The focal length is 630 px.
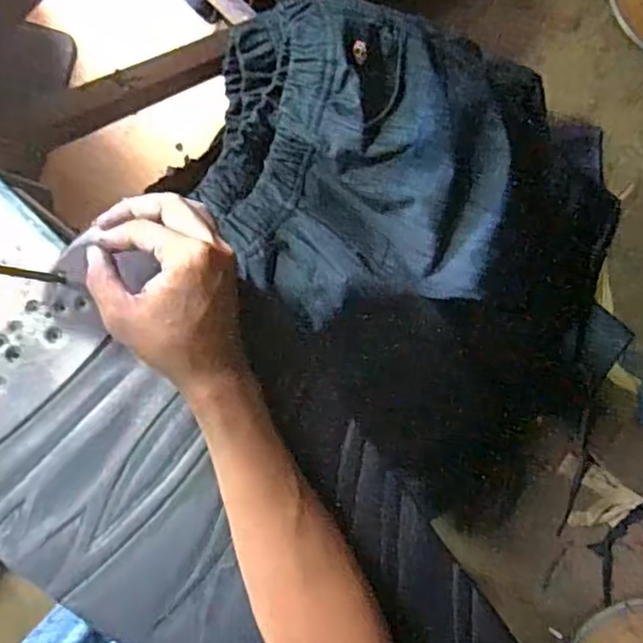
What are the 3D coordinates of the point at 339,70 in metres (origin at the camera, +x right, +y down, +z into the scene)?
(0.024, -0.248, 0.650)

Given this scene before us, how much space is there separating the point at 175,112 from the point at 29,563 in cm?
101.6

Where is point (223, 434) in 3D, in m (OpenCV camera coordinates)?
(-0.057, 0.071, 0.392)

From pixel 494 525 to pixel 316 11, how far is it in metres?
0.98

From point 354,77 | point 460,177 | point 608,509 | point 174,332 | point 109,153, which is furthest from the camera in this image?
point 109,153

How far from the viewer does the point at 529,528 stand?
1208 millimetres

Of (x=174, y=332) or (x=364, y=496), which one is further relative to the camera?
(x=364, y=496)

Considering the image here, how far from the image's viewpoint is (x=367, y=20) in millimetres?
653

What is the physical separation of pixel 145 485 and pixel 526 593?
3.387ft

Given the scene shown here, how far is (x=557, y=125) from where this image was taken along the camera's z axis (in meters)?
1.22

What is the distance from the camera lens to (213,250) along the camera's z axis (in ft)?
1.29

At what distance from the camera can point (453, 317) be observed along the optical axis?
1.22 metres

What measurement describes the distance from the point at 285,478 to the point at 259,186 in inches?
15.00

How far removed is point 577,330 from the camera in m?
1.18

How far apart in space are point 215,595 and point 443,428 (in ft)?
2.76

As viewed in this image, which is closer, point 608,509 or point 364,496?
point 364,496

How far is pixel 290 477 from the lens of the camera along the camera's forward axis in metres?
0.40

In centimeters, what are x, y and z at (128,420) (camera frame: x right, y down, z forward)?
(-13.0, 7.1, 45.5)

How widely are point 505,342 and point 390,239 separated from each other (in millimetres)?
582

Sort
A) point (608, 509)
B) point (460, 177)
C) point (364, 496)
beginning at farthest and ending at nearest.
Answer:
point (608, 509), point (460, 177), point (364, 496)

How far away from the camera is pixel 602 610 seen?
119.5 cm

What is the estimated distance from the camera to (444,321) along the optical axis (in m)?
1.22

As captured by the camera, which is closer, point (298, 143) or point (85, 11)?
point (298, 143)
